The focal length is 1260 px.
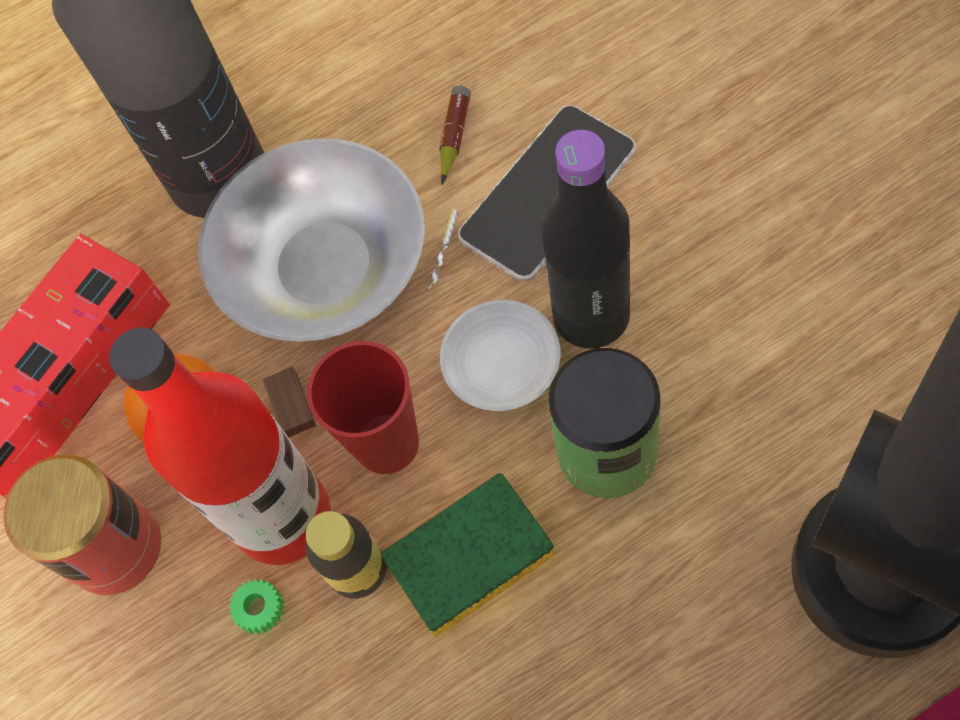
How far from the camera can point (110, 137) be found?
1098mm

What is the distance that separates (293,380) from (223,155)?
0.19 m

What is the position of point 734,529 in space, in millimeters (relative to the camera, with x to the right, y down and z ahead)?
(182, 121, 900)

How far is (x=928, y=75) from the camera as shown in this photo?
103.2cm

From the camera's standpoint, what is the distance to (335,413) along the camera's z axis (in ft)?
2.97

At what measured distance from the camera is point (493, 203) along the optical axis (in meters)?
1.02

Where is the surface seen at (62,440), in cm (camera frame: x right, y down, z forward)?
(-32.5, 6.3, 98.2)

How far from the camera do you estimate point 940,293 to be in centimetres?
95.5

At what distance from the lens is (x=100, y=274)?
3.176 feet

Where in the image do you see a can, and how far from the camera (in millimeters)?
(605, 421), 827 millimeters

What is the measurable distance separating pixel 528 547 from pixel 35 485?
1.115ft

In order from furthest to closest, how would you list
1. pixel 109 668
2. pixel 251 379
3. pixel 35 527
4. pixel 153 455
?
pixel 251 379, pixel 109 668, pixel 35 527, pixel 153 455

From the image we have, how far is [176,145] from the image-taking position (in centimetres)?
95.4

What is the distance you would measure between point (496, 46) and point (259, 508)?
48.6 cm

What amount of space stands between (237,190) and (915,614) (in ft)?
1.96

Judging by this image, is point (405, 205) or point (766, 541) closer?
point (766, 541)

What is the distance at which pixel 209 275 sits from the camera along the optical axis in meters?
0.98

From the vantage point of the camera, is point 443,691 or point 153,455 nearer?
point 153,455
